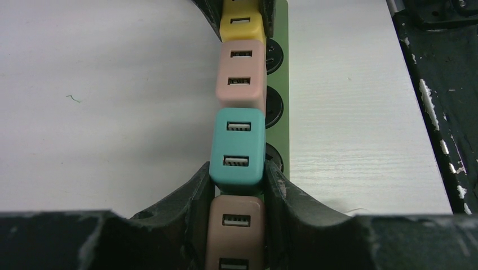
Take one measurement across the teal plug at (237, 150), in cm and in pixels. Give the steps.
Actual span ≈ 2.6 cm
Endpoints: (212, 147), (265, 154)
Apparent span = √((265 - 212)² + (154 - 147)²) = 53 px
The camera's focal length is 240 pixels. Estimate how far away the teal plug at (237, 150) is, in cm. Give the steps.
Depth = focal length · actual span / apparent span = 240 · 2.6 / 53 = 11.8 cm
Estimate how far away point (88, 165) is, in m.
0.203
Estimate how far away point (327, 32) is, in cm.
23.4
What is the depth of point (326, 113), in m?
0.204
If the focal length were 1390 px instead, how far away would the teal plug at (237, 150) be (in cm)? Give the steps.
Depth = focal length · actual span / apparent span = 1390 · 2.6 / 53 = 68.2 cm
